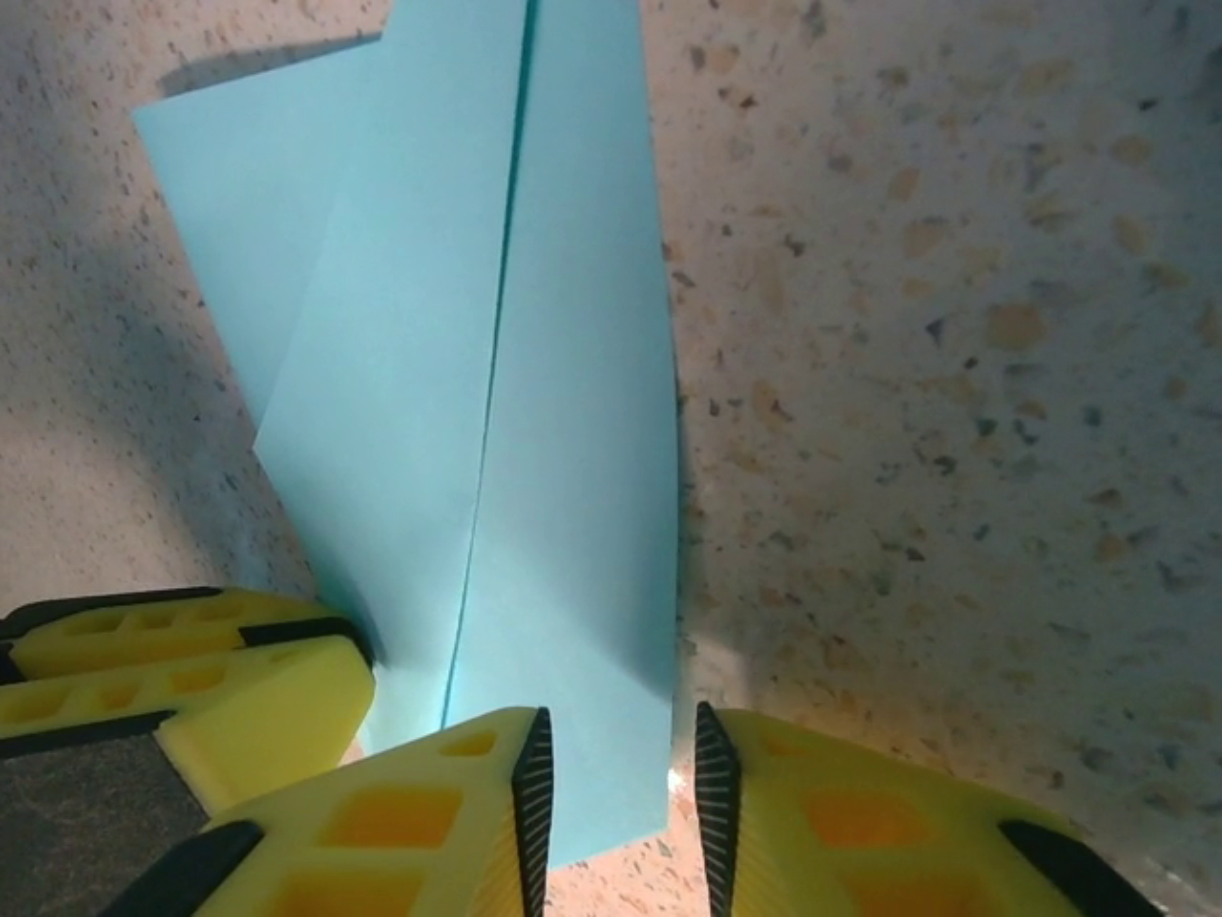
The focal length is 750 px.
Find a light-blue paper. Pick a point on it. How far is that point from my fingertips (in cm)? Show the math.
Where the fingertips would meet: at (624, 744), depth ≈ 9.3 cm
Light-blue paper: at (413, 211), depth ≈ 9.7 cm
Ahead = object depth - fingertip depth = 9.7 - 9.3 = 0.4 cm
Right of the fingertips ≈ -2.8 cm
Down from the fingertips ≈ -6.8 cm
Total distance = √(ahead² + right² + down²) = √(0.4² + (-2.8)² + (-6.8)²) = 7.4 cm
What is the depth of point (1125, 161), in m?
0.052
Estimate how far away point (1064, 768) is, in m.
0.073
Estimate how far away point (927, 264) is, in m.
0.063
